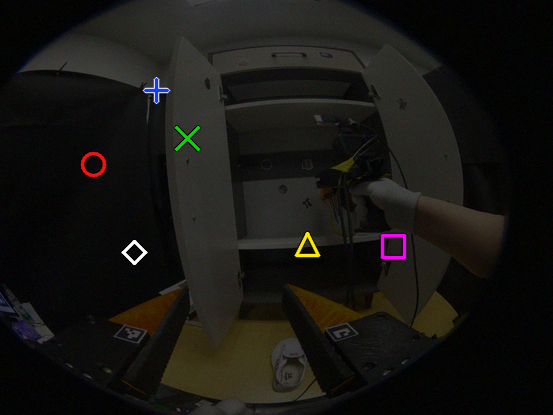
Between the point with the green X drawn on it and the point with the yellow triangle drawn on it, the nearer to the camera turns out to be the point with the green X drawn on it.
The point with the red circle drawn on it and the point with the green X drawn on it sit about 73.7 centimetres from each other.
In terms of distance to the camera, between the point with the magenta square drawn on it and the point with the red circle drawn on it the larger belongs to the point with the red circle drawn on it.
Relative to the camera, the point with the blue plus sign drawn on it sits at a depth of 78.2 centimetres.
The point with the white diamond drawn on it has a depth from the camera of 71.5 centimetres.
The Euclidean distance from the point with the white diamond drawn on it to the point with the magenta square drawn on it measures 110.4 centimetres.
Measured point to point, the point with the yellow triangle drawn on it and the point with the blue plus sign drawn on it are 133.3 centimetres apart.
